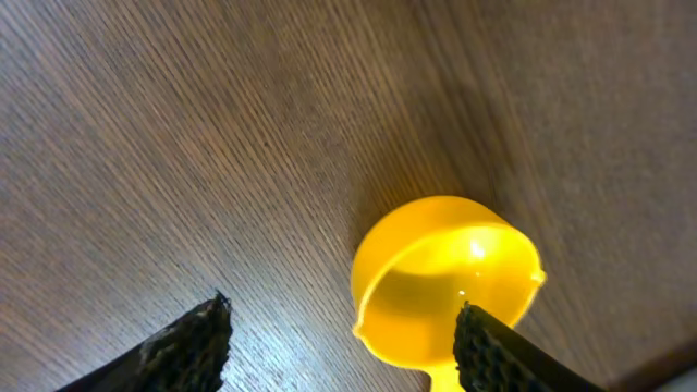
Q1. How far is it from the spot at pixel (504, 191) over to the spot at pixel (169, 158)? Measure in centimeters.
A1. about 13 cm

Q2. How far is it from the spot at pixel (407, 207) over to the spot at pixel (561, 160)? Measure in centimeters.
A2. about 7 cm

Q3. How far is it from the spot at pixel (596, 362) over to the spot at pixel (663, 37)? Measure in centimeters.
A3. about 16 cm

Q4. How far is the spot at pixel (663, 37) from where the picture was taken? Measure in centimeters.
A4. about 14 cm

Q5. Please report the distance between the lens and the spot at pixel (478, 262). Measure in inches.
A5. about 6 in

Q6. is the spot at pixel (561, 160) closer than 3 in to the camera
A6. no

